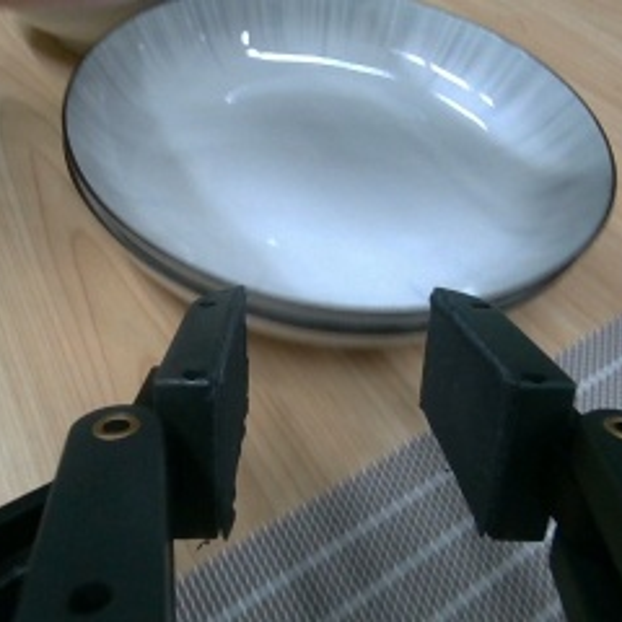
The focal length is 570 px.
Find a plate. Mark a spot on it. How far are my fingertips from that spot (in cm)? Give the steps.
Where the fingertips would meet: pixel (326, 342), depth ≈ 11.2 cm
Plate: pixel (333, 151), depth ≈ 22.0 cm
Forward = object depth - fingertip depth = 22.0 - 11.2 = 10.8 cm
Right of the fingertips ≈ 1.1 cm
Down from the fingertips ≈ -6.8 cm
Total distance = √(forward² + right² + down²) = √(10.8² + 1.1² + (-6.8)²) = 12.8 cm
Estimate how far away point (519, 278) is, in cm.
16.0
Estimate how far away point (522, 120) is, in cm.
21.7
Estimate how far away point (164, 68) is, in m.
0.219
